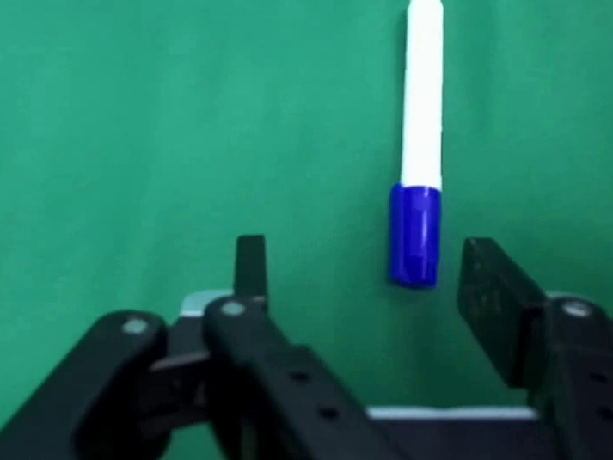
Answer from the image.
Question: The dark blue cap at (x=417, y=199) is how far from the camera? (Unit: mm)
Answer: Around 235 mm.

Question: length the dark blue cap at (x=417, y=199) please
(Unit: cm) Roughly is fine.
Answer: Around 4 cm.

